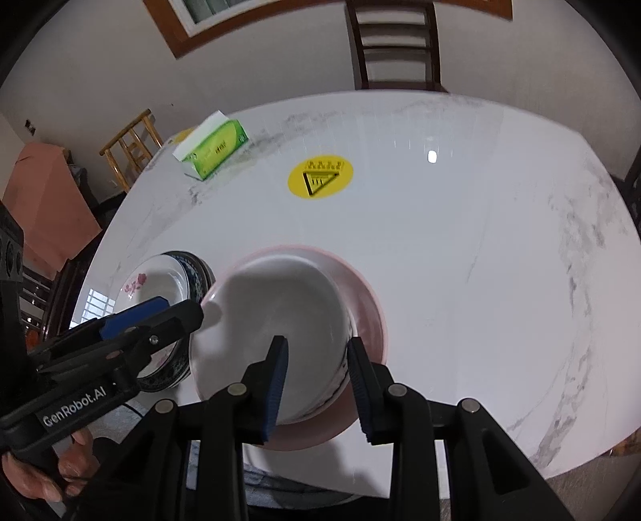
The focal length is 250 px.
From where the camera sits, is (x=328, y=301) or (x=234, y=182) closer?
(x=328, y=301)

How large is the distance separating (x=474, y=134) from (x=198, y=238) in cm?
50.7

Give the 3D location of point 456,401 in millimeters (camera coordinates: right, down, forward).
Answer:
(130, 115, 180)

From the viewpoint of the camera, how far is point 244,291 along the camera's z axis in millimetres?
180

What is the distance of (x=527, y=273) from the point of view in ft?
0.680

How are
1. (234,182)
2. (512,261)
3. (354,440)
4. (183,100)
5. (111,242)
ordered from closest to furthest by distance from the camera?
(354,440) < (512,261) < (234,182) < (111,242) < (183,100)

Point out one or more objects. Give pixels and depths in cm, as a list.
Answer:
- sticker (321,177): 34.0 cm
- white bowl (277,321): 17.8 cm

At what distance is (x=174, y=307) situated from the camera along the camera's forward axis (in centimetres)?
12.6

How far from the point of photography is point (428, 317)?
22.3 centimetres

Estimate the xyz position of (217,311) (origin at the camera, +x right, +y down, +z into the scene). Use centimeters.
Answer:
(-7.6, 2.6, 17.7)

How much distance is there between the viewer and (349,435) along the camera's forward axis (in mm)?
193

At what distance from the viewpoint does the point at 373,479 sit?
0.548ft

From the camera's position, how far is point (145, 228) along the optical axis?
1.369 ft

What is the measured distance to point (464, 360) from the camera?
0.195 meters

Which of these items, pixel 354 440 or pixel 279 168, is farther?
pixel 279 168

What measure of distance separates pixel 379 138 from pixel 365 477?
463 mm

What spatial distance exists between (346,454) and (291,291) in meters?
0.161

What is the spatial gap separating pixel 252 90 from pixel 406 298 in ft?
4.003
